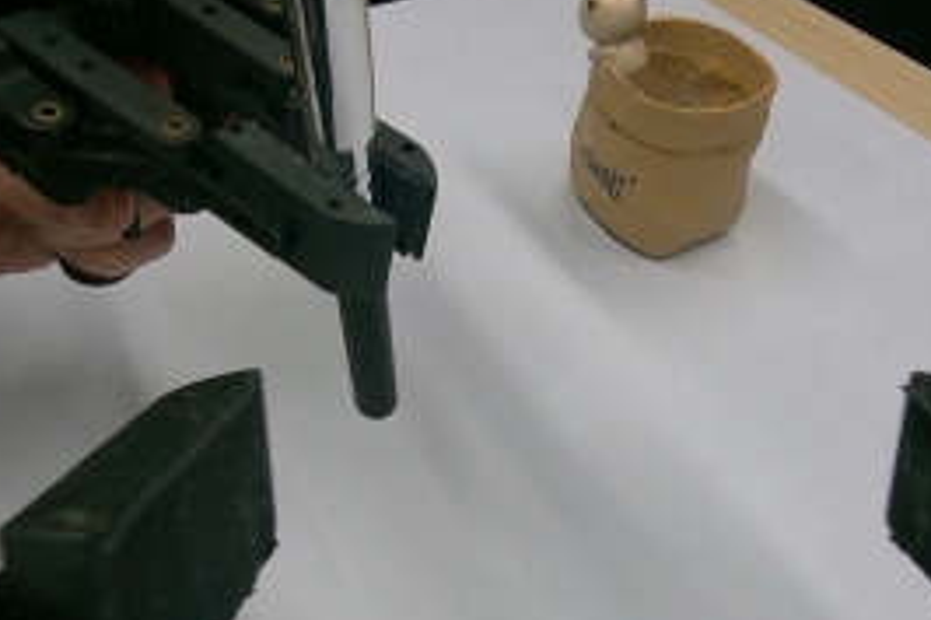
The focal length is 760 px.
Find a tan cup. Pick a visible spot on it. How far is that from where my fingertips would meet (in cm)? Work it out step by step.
Where the fingertips would meet: pixel (576, 407), depth ≈ 11.2 cm
Tan cup: pixel (670, 124), depth ≈ 29.1 cm
Ahead = object depth - fingertip depth = 29.1 - 11.2 = 17.9 cm
Right of the fingertips ≈ 5.0 cm
Down from the fingertips ≈ -9.8 cm
Distance = sqrt(ahead^2 + right^2 + down^2) = sqrt(17.9^2 + 5.0^2 + (-9.8)^2) = 21.0 cm
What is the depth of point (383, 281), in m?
0.155
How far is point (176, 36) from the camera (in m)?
0.174
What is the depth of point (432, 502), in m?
0.260
